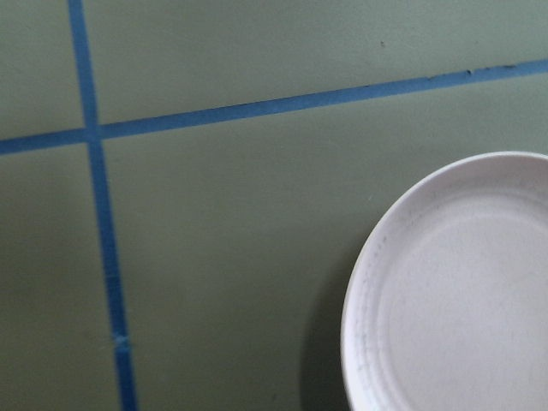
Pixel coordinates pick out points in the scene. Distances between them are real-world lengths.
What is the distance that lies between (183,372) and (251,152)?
149 millimetres

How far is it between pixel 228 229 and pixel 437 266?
0.142 metres

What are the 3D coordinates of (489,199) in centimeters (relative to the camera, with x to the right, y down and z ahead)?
(14.5, -0.6, 26.9)

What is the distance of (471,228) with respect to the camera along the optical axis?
0.269 metres

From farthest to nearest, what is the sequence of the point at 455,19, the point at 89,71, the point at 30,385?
1. the point at 455,19
2. the point at 89,71
3. the point at 30,385

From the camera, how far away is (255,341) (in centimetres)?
25.9

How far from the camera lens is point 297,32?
283 millimetres

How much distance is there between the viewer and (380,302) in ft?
0.848

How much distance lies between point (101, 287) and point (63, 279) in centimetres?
2.4

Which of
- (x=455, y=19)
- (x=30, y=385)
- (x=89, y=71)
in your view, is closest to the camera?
(x=30, y=385)

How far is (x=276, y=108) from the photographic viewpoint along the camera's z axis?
10.88 inches

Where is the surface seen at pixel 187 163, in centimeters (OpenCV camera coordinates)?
(-5.8, -2.9, 26.6)

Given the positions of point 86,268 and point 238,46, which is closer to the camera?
point 86,268

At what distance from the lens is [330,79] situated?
28.2cm

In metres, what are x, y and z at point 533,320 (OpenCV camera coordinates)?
(0.173, 0.076, 0.265)

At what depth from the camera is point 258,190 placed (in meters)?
0.269

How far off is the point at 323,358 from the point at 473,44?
0.252m

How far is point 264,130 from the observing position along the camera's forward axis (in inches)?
10.77

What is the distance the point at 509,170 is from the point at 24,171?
31.5 centimetres

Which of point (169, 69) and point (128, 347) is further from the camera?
point (169, 69)

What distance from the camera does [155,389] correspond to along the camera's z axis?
0.820 ft

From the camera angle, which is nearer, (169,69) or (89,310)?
(89,310)

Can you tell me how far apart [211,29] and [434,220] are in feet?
0.661
